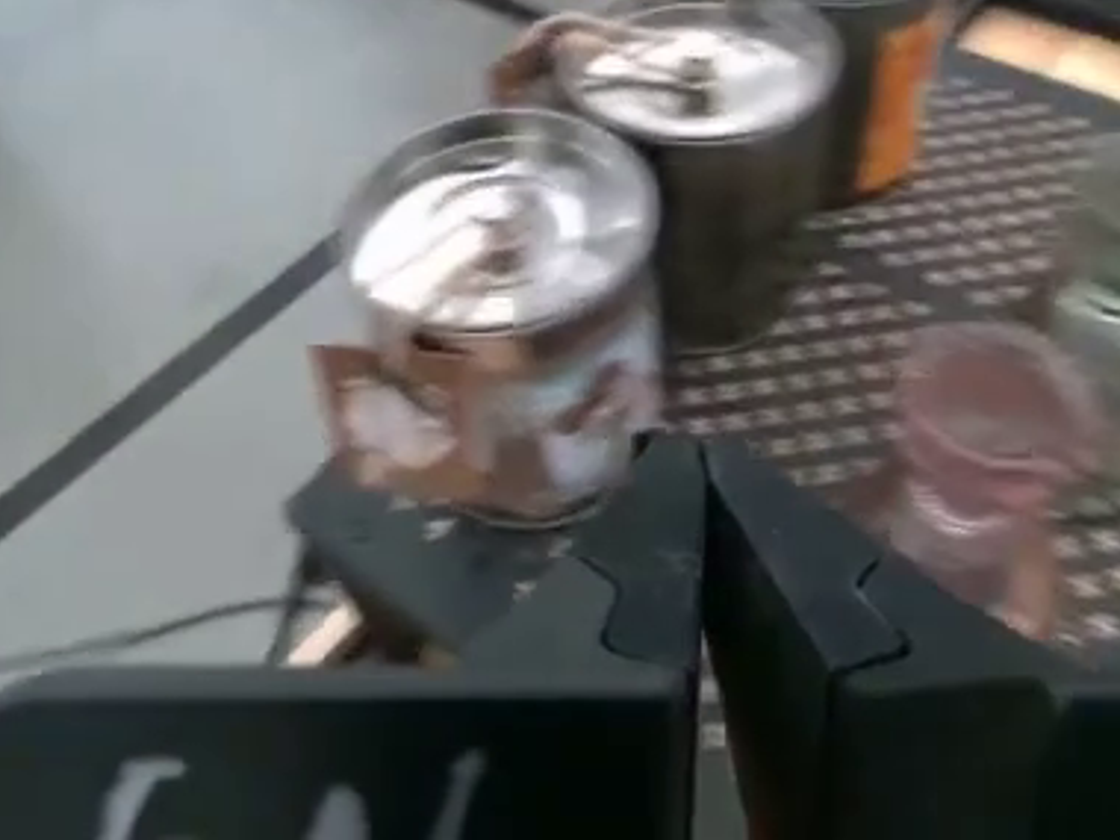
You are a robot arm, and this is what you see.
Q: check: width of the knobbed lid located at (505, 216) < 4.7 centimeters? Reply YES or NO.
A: NO
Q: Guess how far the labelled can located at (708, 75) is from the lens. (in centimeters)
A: around 27.0 centimeters
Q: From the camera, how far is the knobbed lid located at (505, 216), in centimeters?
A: around 23.3 centimeters
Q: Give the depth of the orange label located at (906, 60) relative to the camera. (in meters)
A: around 0.303 meters
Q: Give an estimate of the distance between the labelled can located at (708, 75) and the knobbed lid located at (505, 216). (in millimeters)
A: around 78 millimeters
